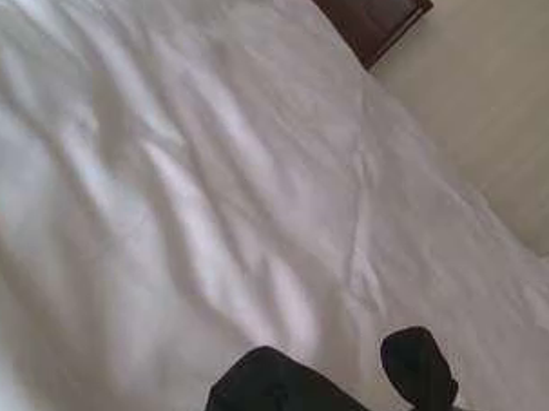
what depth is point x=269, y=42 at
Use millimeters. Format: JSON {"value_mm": 944}
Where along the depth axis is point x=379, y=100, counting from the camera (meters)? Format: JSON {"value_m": 1.307}
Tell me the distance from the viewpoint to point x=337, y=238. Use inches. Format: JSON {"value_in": 20.8}
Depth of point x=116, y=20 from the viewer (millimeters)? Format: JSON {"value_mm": 534}
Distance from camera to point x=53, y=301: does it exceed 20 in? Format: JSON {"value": false}
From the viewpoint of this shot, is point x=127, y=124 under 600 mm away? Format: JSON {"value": true}
